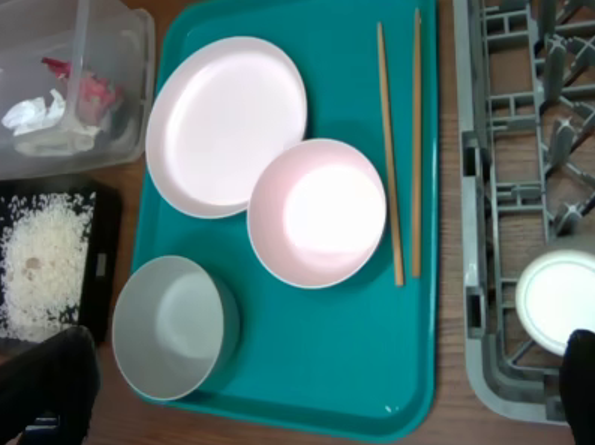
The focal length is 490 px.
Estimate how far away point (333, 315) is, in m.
0.410
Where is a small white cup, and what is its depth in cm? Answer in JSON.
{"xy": [582, 283], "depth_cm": 25.0}
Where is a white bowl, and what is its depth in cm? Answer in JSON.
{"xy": [176, 309], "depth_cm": 46.7}
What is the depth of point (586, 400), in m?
0.086
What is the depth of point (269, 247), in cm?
40.8
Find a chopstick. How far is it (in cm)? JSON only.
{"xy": [382, 65], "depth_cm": 43.9}
